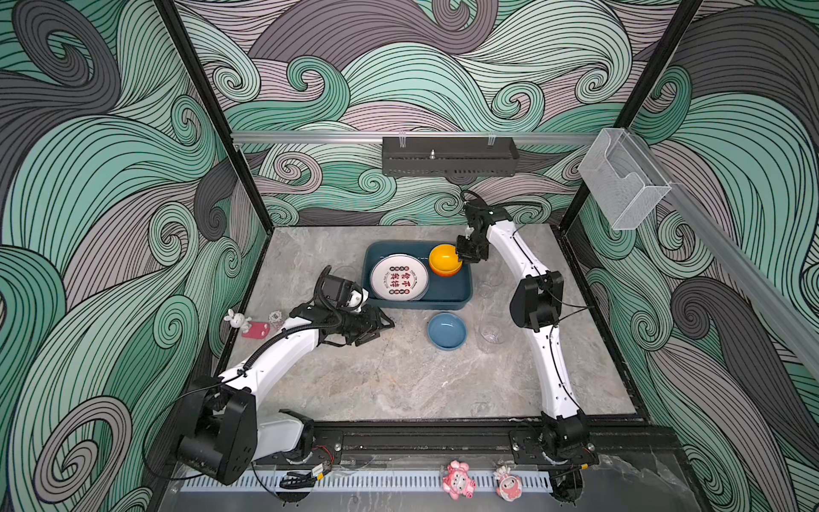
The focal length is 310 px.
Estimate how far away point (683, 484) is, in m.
0.69
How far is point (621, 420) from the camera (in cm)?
82.1
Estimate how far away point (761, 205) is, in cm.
59.8
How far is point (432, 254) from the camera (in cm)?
107.5
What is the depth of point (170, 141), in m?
0.76
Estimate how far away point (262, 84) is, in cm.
88.0
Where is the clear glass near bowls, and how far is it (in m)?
(492, 333), 0.931 m
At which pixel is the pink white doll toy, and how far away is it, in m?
(508, 486), 0.671 m
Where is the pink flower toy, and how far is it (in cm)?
(457, 481), 67.4 cm
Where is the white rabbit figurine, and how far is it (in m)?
(236, 319), 0.890 m
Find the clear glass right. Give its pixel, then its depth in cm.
(489, 278), 106.6 cm
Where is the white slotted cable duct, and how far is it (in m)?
(251, 481), 0.707 m
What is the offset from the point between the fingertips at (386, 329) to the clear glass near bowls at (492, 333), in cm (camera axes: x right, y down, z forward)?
31.5, 3.9, 10.6
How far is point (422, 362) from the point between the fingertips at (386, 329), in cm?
16.4
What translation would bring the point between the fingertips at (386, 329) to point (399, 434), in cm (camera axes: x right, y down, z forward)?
3.6, 25.0, -4.8
